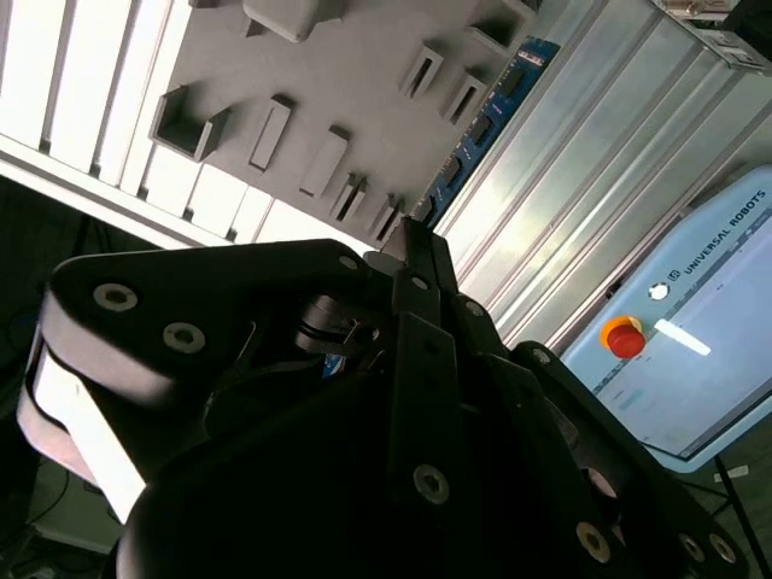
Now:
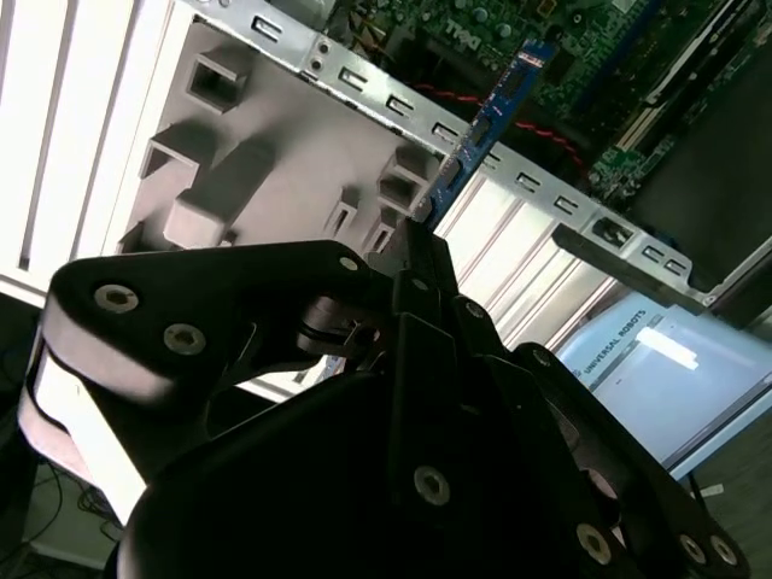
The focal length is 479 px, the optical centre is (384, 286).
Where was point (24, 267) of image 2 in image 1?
[45, 151]
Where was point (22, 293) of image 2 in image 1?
[41, 184]
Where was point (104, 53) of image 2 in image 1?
out of view
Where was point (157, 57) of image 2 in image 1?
out of view
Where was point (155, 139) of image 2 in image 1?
out of view
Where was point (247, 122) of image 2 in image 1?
out of view
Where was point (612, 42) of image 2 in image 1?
out of view
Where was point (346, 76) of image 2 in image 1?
out of view
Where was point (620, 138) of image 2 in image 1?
out of view
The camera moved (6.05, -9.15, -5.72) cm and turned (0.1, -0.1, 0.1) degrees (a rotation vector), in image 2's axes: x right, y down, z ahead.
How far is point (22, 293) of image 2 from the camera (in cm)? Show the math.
Match in image 1: (41, 184)
Lens distortion: small
Without the rotation = (41, 184) rotated by (-0.1, 0.1, -0.1) degrees = (42, 186)
Disparity in y = 186 - 293 = -107 px
Pixels from centre = 186 - 286 = -100 px
Depth = (focal length * move down - pixels from centre * move ahead) / disparity = (479 * (-9.15) - (-100) * (-5.72)) / (-107) = (-4382.85 - 572) / (-107) = -4954.85 / (-107) = 46.3 cm
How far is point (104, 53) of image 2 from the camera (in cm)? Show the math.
Match in image 1: out of view, so can't triangulate
Estimated depth: about 34.3 cm
